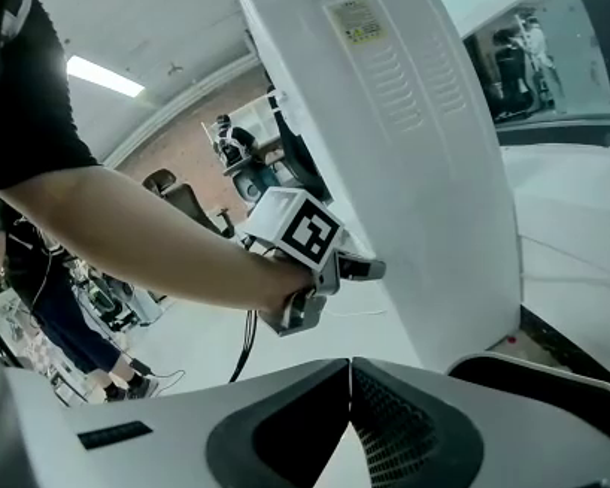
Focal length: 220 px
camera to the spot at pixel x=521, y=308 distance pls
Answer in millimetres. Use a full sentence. Relative to the camera, the spot at pixel x=521, y=308 sits at a depth of 374 mm.
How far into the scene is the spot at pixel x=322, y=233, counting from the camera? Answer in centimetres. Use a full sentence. The spot at pixel x=322, y=233 is at a depth of 24.2 cm.
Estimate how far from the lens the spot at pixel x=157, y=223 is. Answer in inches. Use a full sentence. Relative to the camera, the spot at pixel x=157, y=223 sits at a depth of 7.4 in.
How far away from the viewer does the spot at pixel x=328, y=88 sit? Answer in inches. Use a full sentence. The estimated depth of the spot at pixel x=328, y=88 from the camera is 10.1 in.
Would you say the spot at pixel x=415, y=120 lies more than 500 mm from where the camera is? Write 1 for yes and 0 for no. 0
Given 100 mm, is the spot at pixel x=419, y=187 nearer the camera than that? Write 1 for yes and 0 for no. 0
